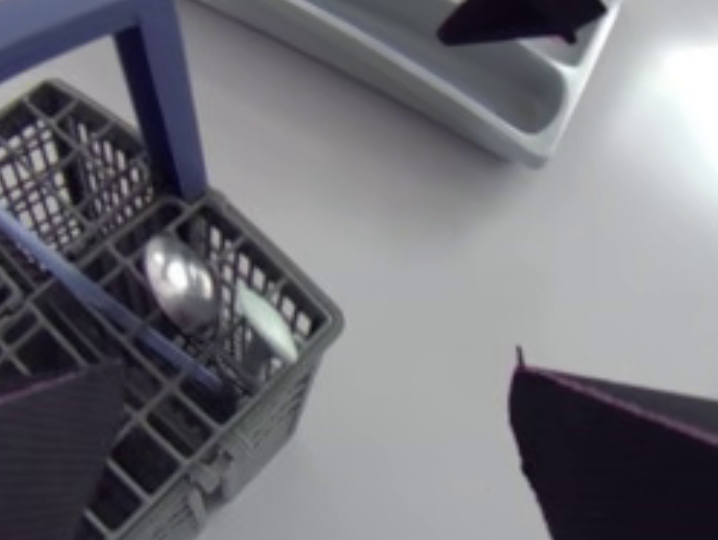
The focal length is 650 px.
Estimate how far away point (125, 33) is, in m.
0.146
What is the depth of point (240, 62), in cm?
41.9
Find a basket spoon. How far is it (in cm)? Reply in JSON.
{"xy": [188, 281], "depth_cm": 17.1}
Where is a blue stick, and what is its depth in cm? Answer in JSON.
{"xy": [73, 281], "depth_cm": 17.8}
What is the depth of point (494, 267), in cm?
35.3
